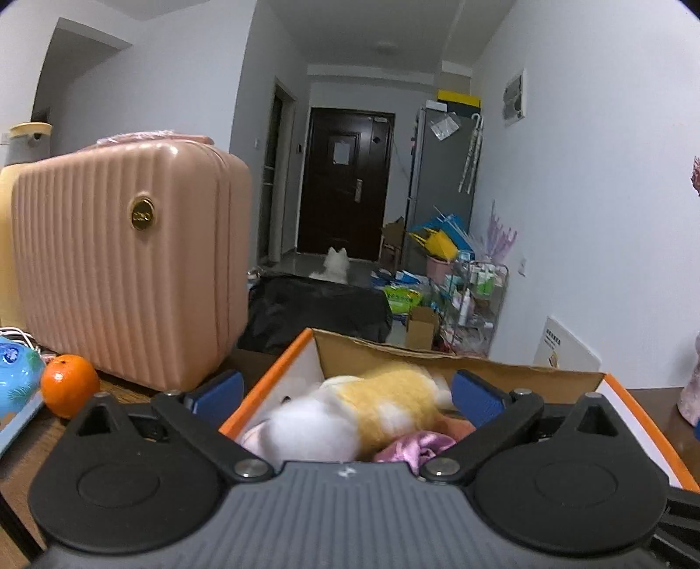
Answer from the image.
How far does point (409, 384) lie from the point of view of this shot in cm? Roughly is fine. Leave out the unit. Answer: 21
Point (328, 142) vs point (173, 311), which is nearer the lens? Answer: point (173, 311)
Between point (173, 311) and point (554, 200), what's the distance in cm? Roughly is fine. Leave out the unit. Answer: 153
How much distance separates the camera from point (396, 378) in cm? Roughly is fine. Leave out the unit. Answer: 22
